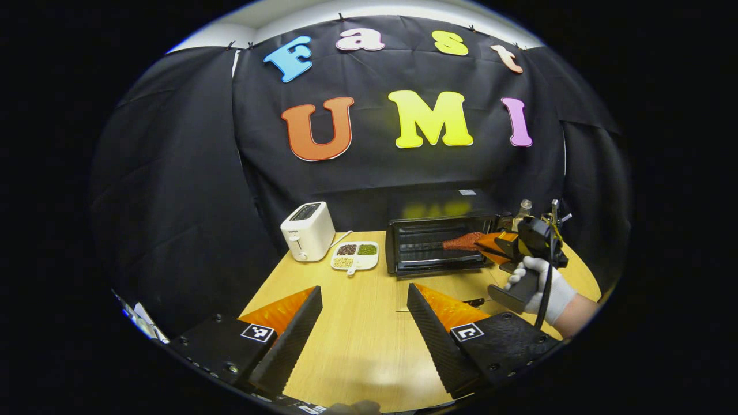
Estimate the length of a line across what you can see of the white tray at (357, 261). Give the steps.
Physical size ≈ 15.1 cm
Opposite edges: (331, 259), (378, 256)
Apparent size = √((378 − 331)² + (259 − 256)²) = 47 px
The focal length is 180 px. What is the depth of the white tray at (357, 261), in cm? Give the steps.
Distance from the camera = focal length × physical size / apparent size = 180 × 15.1 / 47 = 57.8 cm
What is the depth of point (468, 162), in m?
0.666
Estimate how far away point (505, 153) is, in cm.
62.8
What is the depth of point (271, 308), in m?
0.095
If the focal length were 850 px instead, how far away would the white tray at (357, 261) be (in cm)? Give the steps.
Distance from the camera = focal length × physical size / apparent size = 850 × 15.1 / 47 = 273.1 cm
